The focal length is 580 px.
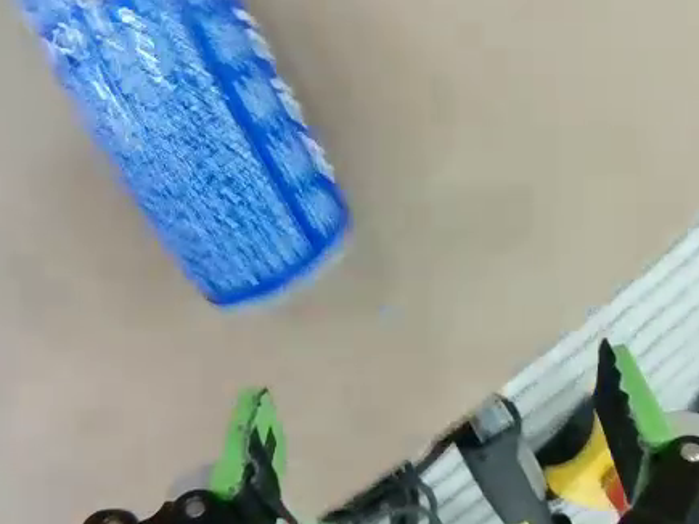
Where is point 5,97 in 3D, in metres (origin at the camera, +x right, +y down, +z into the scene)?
(-0.111, -0.051, 0.159)

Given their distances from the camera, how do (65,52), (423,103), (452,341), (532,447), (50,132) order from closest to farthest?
1. (65,52)
2. (50,132)
3. (423,103)
4. (452,341)
5. (532,447)

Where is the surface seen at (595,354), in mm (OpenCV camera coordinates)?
(206, 80, 458)

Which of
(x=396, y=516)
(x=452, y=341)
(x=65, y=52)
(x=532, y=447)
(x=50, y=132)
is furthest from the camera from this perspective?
(x=532, y=447)

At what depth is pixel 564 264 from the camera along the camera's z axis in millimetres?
233

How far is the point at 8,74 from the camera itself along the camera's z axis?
0.16 metres

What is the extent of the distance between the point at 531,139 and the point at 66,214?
167 millimetres

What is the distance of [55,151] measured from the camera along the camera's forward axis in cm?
17.1

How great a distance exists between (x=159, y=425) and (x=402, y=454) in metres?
0.11

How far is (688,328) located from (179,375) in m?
0.46

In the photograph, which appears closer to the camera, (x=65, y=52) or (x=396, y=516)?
(x=65, y=52)

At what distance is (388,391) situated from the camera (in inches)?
9.48

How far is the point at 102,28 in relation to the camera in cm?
11.4

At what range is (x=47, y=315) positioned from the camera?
194mm

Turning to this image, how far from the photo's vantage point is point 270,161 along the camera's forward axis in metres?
0.14

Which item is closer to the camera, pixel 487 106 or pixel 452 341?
pixel 487 106

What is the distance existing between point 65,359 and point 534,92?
201 millimetres

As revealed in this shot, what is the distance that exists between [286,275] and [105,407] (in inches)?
4.66

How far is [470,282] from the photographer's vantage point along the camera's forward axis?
8.89 inches

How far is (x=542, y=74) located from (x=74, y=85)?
0.509 ft

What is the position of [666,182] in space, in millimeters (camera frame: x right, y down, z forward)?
(138, -34, 228)

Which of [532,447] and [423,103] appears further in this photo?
[532,447]

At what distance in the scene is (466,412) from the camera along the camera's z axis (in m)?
0.26
